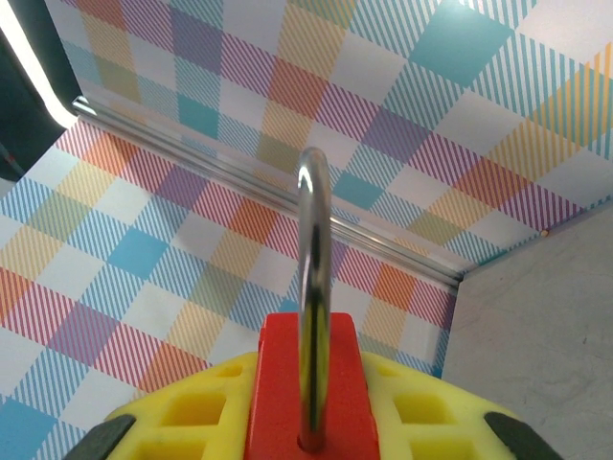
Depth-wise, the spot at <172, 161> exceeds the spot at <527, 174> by 29 centimetres.
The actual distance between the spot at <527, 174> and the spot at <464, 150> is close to 10 centimetres.
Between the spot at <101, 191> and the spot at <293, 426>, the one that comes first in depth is the spot at <293, 426>.
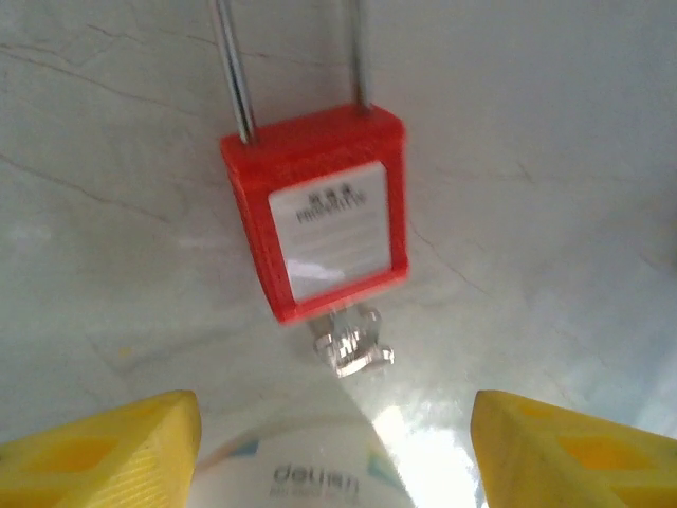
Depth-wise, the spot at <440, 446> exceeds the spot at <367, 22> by 13 centimetres.
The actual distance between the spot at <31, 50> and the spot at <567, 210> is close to 17 centimetres.
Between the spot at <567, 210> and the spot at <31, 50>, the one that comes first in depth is the spot at <31, 50>.
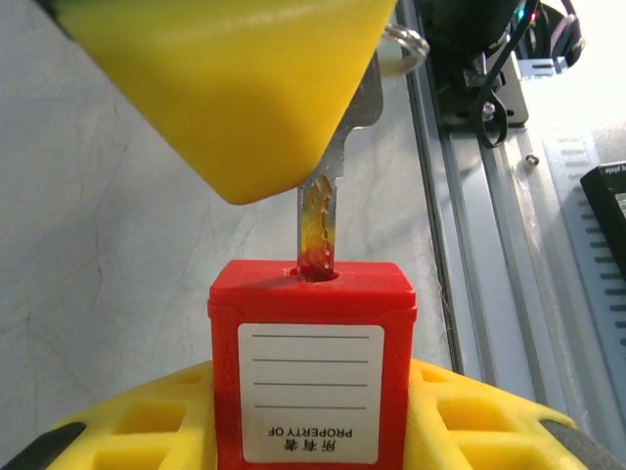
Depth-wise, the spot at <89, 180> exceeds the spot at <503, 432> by 23 centimetres.
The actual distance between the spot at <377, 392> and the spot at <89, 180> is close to 30 centimetres.
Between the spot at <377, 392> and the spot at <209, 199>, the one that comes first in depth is the spot at <377, 392>.
